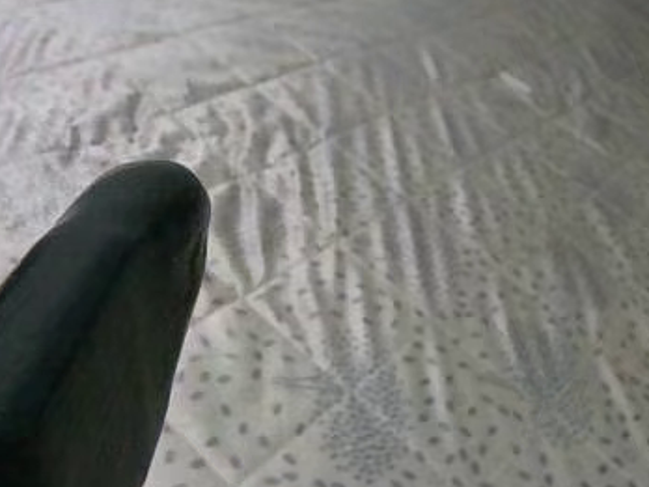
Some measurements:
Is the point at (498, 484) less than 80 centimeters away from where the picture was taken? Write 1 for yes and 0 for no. 1
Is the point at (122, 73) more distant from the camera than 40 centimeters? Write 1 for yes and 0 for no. 1
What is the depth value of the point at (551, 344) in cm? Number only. 57
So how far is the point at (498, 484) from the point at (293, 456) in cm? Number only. 13
